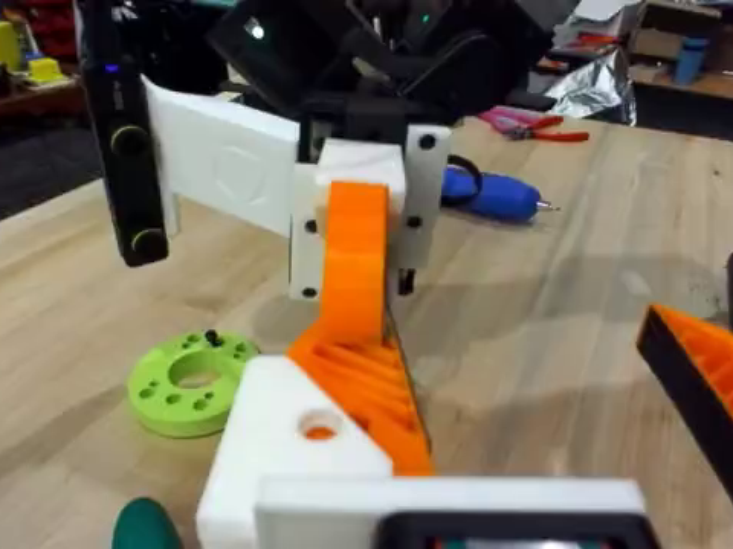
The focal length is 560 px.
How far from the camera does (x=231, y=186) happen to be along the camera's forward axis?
0.957 ft

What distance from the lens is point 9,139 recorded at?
2.99 metres

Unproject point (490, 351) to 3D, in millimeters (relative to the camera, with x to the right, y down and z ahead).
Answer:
(97, 60, 426)

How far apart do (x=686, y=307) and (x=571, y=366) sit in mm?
146

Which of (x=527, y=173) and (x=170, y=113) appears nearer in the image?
(x=170, y=113)

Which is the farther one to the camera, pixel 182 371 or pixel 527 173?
pixel 527 173

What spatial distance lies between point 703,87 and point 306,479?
1.97 meters

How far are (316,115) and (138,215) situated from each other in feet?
0.47

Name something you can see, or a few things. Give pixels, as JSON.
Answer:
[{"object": "vegetable", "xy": [148, 528]}]

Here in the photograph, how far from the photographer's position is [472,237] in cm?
57.7

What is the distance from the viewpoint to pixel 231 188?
29.2cm

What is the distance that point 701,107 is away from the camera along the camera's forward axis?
5.757 feet

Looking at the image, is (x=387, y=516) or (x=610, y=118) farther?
(x=610, y=118)

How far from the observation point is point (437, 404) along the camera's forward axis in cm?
38.1

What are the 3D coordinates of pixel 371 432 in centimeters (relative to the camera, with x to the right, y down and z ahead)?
(0.1, 4.1, 14.4)

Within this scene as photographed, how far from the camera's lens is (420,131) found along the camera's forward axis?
0.23 m

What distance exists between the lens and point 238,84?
2.732 feet

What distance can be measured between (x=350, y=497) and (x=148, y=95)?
0.844ft
